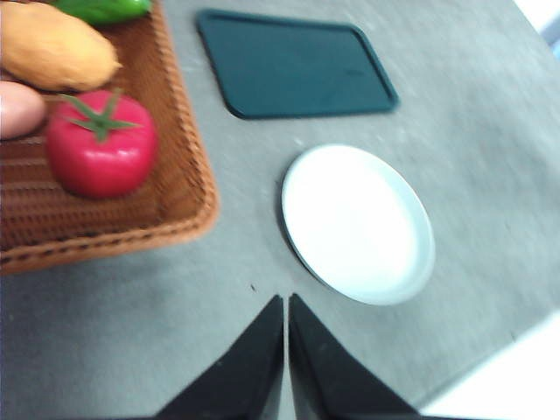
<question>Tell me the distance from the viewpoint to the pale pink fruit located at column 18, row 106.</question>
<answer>Maybe 11.9 inches.</answer>
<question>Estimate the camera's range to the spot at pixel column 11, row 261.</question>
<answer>I'd estimate 9.5 inches.</answer>
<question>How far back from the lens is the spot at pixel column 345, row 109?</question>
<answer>It's roughly 20.5 inches from the lens.</answer>
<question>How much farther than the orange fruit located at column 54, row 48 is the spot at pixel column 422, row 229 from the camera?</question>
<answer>About 6.1 inches further away.</answer>
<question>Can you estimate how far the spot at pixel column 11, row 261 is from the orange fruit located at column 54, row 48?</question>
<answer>6.9 inches or so.</answer>
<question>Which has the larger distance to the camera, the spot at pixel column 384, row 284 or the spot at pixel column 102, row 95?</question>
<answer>the spot at pixel column 384, row 284</answer>
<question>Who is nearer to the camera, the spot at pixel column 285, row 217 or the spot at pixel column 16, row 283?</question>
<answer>Going with the spot at pixel column 16, row 283.</answer>
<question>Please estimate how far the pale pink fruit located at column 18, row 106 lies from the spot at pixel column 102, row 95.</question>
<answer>About 2.5 inches apart.</answer>
